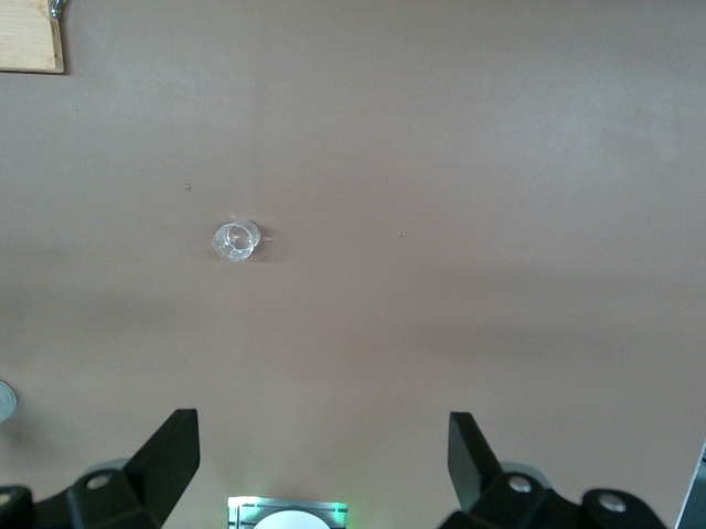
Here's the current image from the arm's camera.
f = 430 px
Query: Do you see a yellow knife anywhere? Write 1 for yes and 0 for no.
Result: 0
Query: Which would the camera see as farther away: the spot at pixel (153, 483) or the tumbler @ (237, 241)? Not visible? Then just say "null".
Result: the tumbler @ (237, 241)
